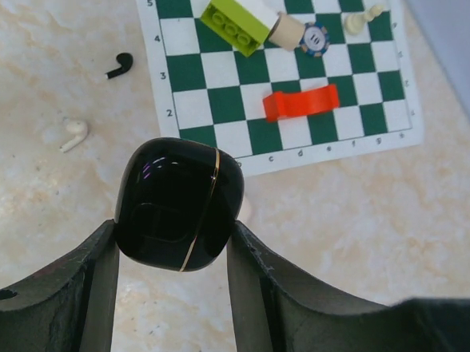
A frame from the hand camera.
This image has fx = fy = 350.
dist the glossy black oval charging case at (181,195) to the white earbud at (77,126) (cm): 21.3
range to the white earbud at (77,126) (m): 0.301
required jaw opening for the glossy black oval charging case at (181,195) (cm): 4.2
